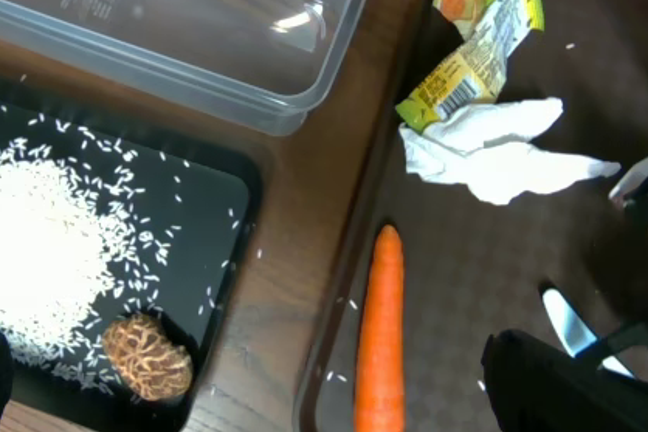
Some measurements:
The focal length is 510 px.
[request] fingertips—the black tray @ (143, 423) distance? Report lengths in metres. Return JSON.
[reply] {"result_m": 0.266}
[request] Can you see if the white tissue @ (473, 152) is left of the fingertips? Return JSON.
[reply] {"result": false}
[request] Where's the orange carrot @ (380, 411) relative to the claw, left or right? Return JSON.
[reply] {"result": "right"}
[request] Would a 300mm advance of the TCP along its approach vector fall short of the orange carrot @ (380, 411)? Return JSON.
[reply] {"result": false}
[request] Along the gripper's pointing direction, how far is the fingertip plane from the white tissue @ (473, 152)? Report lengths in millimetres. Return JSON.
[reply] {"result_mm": 230}
